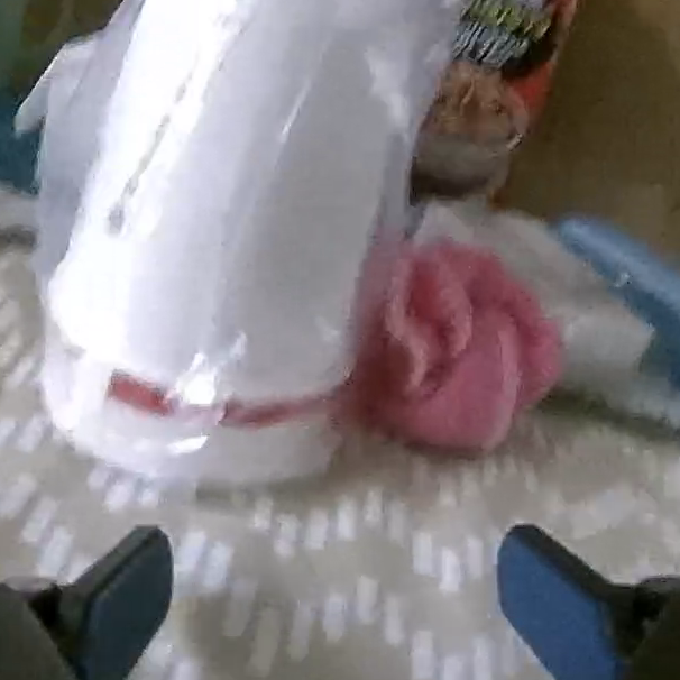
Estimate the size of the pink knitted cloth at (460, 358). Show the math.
Actual size ≈ 5.9 cm
Edge pixels: (425, 446), (500, 263)
Size in pixels = √((500 - 425)² + (446 - 263)²) = 198 px
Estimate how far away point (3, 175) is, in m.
0.327
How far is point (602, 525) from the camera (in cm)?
23.6
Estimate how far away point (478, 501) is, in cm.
23.1
